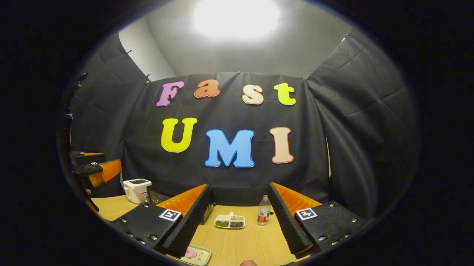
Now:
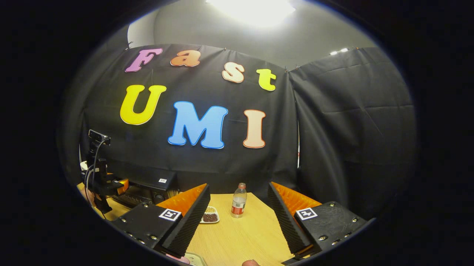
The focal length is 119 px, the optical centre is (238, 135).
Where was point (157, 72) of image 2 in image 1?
[185, 105]
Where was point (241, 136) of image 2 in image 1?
[270, 153]
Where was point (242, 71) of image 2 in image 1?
[260, 92]
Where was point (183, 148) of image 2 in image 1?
[218, 169]
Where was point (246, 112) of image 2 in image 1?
[271, 131]
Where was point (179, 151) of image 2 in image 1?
[215, 171]
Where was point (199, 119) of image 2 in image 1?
[229, 143]
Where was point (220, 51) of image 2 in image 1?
[235, 76]
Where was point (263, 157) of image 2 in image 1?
[293, 170]
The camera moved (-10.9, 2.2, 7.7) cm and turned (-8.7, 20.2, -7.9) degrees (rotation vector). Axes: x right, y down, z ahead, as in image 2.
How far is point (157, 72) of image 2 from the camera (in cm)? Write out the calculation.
Same point in image 1: (185, 105)
Lens distortion: too large to triangulate
Estimated depth: about 59.5 cm
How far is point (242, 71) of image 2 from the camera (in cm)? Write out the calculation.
Same point in image 1: (260, 92)
Lens distortion: too large to triangulate
Estimated depth: about 87.0 cm
